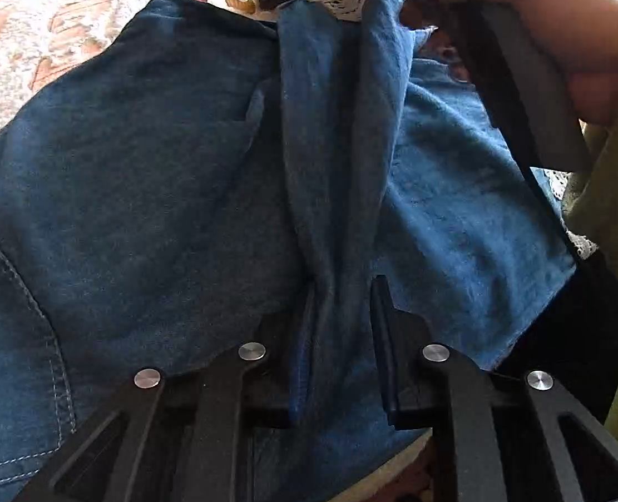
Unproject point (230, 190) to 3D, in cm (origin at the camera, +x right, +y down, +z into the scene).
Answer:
(-3.0, -2.3, 12.8)

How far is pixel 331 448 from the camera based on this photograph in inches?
4.24

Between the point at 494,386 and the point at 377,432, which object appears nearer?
the point at 494,386

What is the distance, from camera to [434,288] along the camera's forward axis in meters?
0.138

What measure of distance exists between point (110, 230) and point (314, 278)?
7.5cm

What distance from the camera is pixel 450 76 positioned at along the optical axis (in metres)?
0.199

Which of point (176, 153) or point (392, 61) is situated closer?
point (176, 153)

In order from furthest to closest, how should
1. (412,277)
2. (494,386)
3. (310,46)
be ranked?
(310,46) > (412,277) > (494,386)

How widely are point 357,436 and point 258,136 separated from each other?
0.125 meters

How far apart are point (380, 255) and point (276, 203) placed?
46 mm

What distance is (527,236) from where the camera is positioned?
0.175m

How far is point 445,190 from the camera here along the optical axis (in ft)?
0.524

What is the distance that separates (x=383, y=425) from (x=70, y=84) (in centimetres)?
18.9

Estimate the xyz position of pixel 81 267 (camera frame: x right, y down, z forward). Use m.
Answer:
(-0.078, 0.008, 0.099)

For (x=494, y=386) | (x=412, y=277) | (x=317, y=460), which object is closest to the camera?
(x=494, y=386)

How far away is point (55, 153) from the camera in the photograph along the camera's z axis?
10.2 cm

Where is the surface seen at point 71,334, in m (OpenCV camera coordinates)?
(-0.078, 0.030, 0.091)

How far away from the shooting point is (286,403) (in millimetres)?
69

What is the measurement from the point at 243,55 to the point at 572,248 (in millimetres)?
242

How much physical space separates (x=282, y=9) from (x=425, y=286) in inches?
6.64

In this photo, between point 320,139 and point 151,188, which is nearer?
point 151,188

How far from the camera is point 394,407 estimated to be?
0.066m

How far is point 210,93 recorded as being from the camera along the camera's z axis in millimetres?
135
